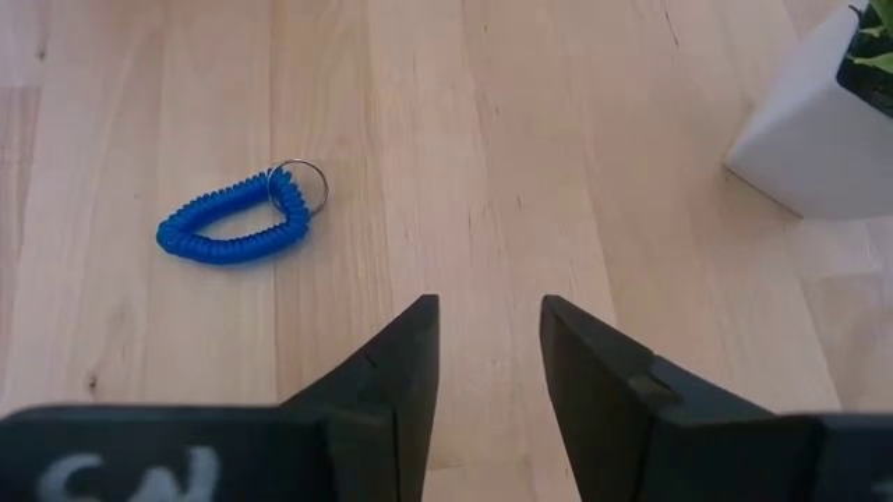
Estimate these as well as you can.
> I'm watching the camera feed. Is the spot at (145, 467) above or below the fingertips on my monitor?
Below.
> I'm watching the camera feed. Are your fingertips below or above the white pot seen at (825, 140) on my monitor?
Below.
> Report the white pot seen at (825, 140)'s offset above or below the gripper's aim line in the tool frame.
3.5 cm up.
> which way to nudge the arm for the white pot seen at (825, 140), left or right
Right.
